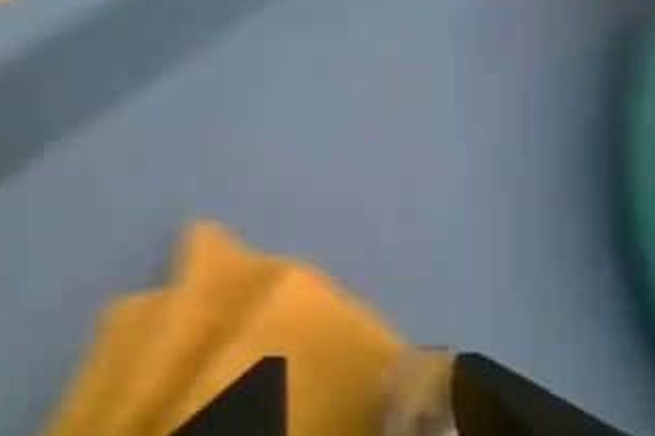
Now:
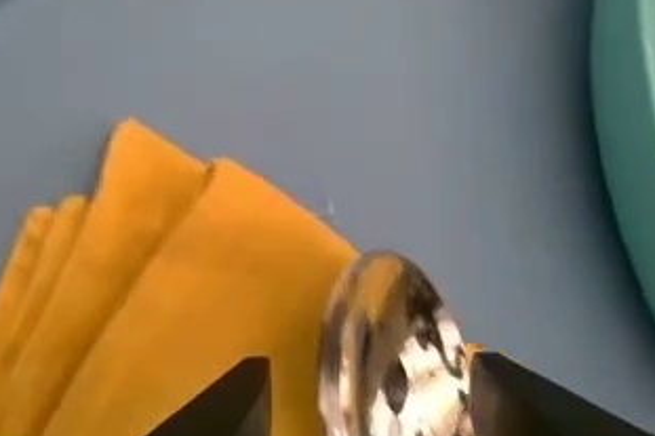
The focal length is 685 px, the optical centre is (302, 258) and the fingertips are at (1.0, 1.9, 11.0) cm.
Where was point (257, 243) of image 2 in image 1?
[315, 334]
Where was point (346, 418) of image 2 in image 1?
out of view
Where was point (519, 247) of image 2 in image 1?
[565, 348]
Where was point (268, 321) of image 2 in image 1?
[322, 408]
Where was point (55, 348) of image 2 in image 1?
[125, 426]
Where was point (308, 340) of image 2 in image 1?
[360, 429]
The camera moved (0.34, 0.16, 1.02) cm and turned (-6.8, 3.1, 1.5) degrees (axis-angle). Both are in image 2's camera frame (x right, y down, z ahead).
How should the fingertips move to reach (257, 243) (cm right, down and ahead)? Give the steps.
Match in image 1: (315, 334)
Lens distortion: small
Without the rotation = (315, 334) rotated by (6.8, -3.1, -1.5) degrees = (279, 253)
Disparity in x = 279 - 257 = 22 px
Pixels from centre = 279 - 302 = -23 px
Depth = (focal length × move right - pixels from centre × move ahead) / disparity = (685 × 0.34 - (-23) × 1.02) / 22 = (232.9 - (-23.46)) / 22 = 256.36 / 22 = 11.7 cm
Right of the camera = (x - centre x) × depth / focal length = (257 - 302) × 11.7 / 685 = -0.8 cm
Down from the camera = (y - centre y) × depth / focal length = (243 - 258) × 11.7 / 685 = -0.3 cm
Offset = (right, down, depth) - fingertips = (-0.8, -0.3, 11.7) - (1.0, 1.9, 11.0) = (-1.8, -2.2, 0.7) cm
Between the fingers? no
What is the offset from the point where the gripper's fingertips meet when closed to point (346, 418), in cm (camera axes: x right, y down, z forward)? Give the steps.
Match in image 1: out of view, so can't triangulate
Depth ≈ 11.6 cm
Right of the camera = (x - centre x) × depth / focal length = (346 - 302) × 11.6 / 685 = 0.7 cm
Down from the camera = (y - centre y) × depth / focal length = (418 - 258) × 11.6 / 685 = 2.7 cm
Offset = (right, down, depth) - fingertips = (0.7, 2.7, 11.6) - (1.0, 1.9, 11.0) = (-0.3, 0.8, 0.6) cm
Between the fingers? yes
